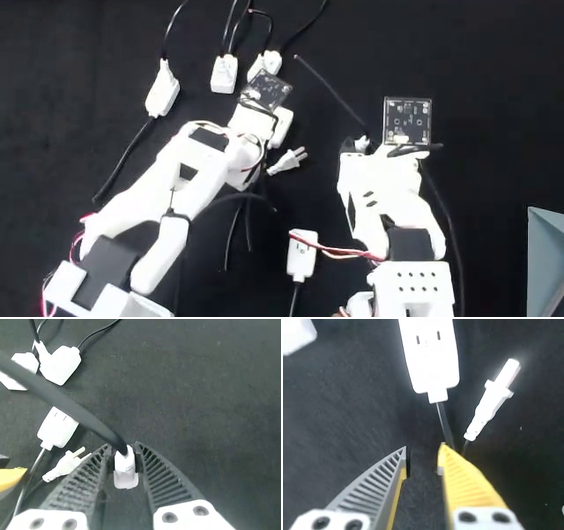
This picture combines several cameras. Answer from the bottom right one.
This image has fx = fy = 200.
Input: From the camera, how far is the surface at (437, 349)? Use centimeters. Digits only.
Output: 11.1
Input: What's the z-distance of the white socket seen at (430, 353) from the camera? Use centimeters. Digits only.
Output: 11.1
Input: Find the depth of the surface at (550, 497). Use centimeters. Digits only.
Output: 13.3
